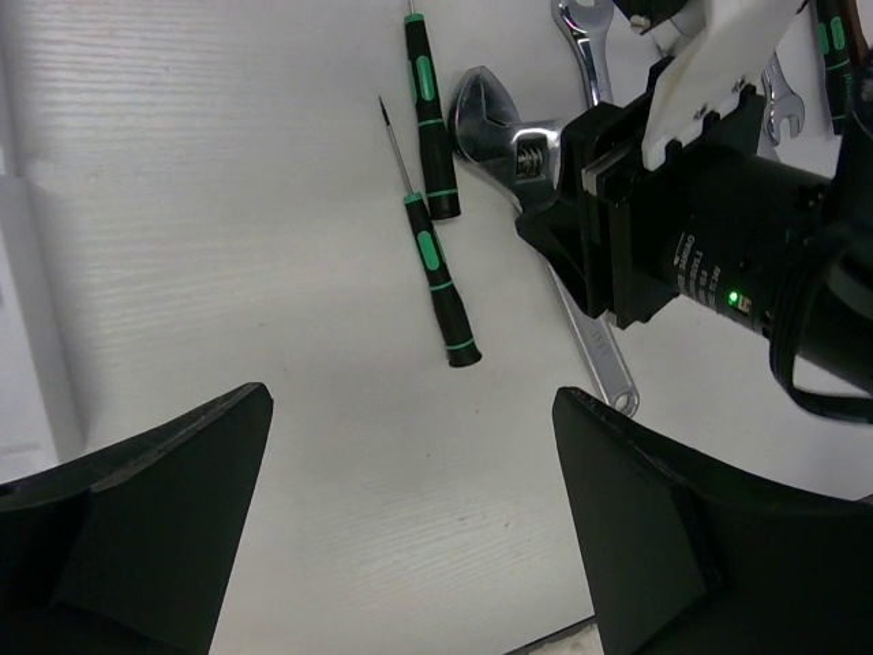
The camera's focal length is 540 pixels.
Operator: Would you need to slide right to line up with the green-black screwdriver located at (450, 310)?
Options: No | Yes
Robot: Yes
